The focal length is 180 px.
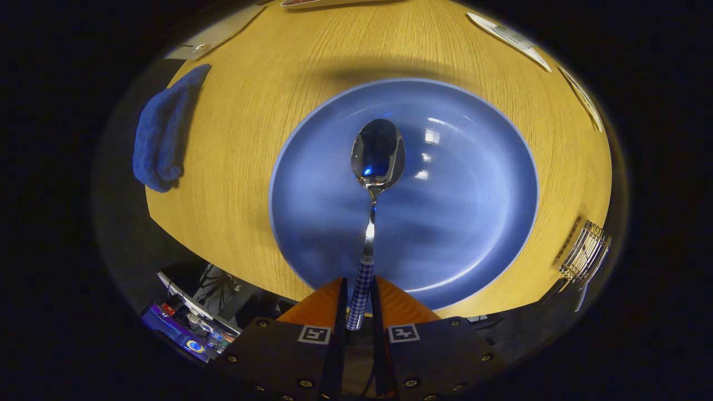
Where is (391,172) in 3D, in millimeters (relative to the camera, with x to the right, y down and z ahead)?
(20, -26, 114)

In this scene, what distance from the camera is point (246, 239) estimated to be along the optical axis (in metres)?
0.179

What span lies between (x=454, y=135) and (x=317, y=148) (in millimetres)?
103

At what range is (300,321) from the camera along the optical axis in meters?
0.076

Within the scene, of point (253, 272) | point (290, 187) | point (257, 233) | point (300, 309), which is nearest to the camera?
point (300, 309)

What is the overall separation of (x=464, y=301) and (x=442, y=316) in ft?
0.134

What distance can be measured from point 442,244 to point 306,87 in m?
0.200

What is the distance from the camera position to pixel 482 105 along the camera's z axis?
8.4 cm

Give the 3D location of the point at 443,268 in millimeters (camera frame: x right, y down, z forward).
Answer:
(78, 65, 150)

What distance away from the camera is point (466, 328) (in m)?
0.056

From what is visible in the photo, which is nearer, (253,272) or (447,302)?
(447,302)

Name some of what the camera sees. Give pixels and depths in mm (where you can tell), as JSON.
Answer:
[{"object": "round blue ceramic plate", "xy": [473, 223], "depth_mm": 138}, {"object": "blue-checked handle", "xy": [361, 286], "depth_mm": 128}, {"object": "folded blue cloth", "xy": [161, 131]}, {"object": "round wooden table", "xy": [239, 184], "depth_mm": 158}, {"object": "wire cutlery holder", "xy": [585, 256]}]

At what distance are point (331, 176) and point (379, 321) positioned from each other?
0.116 meters

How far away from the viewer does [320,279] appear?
0.460ft

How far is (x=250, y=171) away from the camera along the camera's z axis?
152 mm

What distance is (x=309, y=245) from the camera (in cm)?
14.2

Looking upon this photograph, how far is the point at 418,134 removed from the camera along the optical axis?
0.120 m

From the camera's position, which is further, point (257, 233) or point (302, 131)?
point (257, 233)
